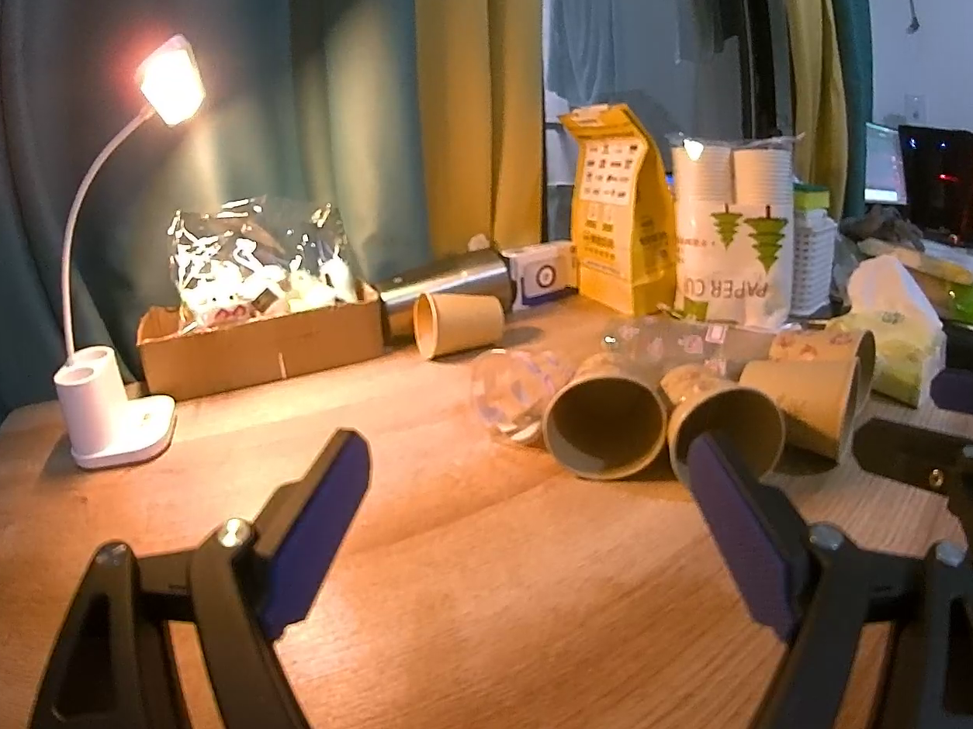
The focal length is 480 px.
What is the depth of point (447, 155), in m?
0.540
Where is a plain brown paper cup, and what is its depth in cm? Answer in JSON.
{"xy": [448, 325], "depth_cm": 46.9}
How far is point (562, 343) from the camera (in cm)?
52.3
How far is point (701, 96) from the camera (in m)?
1.367
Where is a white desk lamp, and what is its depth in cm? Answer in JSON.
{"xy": [142, 433], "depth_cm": 29.2}
